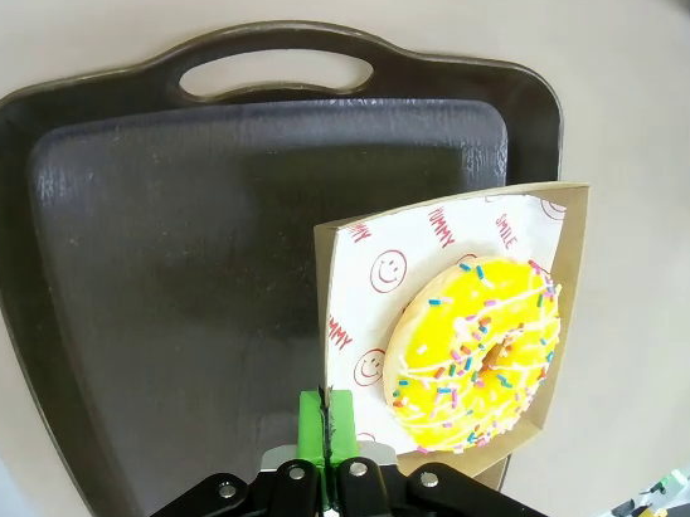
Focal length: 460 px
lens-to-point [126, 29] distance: 17.5 centimeters.
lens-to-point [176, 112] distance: 19.4 centimeters.
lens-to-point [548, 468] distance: 37.0 centimeters.
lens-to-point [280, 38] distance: 16.6 centimeters.
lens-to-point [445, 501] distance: 8.8 centimeters.
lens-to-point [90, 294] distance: 20.7 centimeters.
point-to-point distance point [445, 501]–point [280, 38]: 16.8 centimeters.
